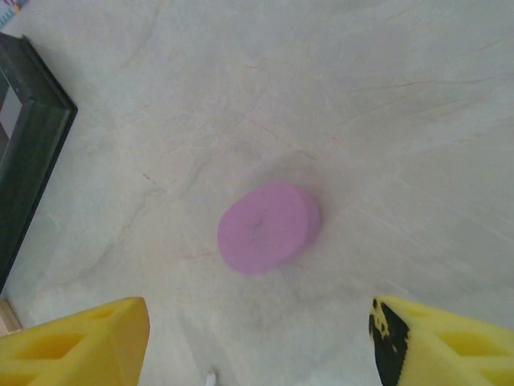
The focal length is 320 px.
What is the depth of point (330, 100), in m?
0.17
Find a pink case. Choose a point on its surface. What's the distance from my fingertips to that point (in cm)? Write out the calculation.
Where the fingertips would meet: at (258, 313), depth ~ 9.3 cm
Pink case: at (270, 227), depth ~ 16.3 cm
Ahead = object depth - fingertip depth = 16.3 - 9.3 = 7.0 cm
Right of the fingertips ~ 0.7 cm
Down from the fingertips ~ -1.8 cm
Total distance = sqrt(ahead**2 + right**2 + down**2) = sqrt(7.0**2 + 0.7**2 + (-1.8)**2) = 7.3 cm
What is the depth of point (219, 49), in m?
0.22
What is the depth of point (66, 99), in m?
0.33
